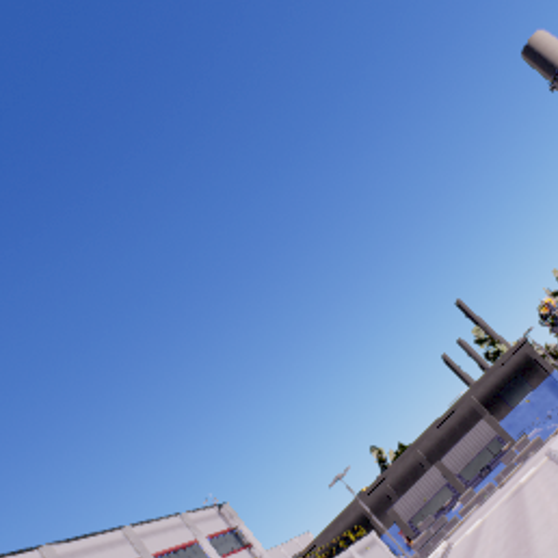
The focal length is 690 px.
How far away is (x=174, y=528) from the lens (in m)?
49.5

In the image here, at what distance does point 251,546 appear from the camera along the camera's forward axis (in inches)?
2203

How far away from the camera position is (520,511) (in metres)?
34.6

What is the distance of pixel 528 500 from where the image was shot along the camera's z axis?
117 feet

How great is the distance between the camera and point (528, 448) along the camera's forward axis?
75021 mm

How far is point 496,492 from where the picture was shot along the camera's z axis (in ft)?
233

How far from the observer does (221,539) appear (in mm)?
54088

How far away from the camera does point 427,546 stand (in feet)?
248

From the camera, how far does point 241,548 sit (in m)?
55.2
